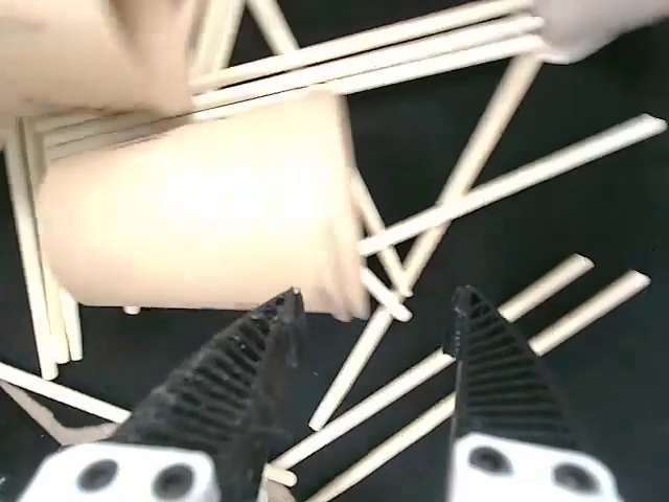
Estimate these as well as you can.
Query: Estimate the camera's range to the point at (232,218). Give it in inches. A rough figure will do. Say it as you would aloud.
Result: six inches
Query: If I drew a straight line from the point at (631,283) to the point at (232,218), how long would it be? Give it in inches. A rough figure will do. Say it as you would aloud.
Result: eight inches
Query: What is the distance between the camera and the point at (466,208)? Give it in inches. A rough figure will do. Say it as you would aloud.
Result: eight inches
